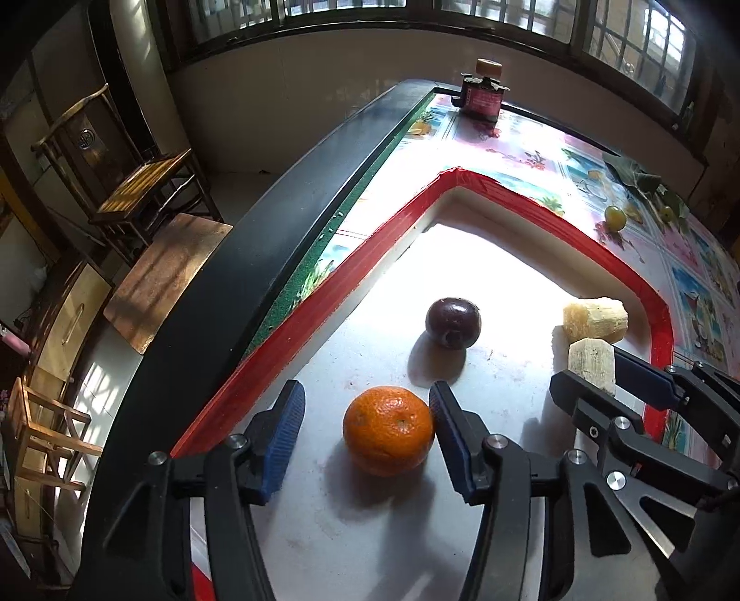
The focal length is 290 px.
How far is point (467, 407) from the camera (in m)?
0.12
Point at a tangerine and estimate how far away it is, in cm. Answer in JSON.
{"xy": [386, 428], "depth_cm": 9.3}
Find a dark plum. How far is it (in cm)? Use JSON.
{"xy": [453, 320], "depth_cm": 12.3}
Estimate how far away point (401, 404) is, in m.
0.10
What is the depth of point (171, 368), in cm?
13.6
